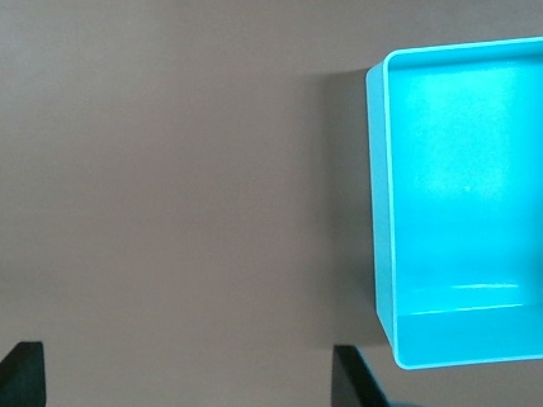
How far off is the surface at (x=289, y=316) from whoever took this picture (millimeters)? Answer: 593 mm
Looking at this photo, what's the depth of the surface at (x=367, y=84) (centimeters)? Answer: 54.9 cm
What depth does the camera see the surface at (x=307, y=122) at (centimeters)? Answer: 55.3 cm
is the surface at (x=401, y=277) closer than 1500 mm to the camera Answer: Yes
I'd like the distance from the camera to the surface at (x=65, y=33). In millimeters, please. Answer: 514 mm
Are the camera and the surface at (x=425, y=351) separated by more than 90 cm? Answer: No
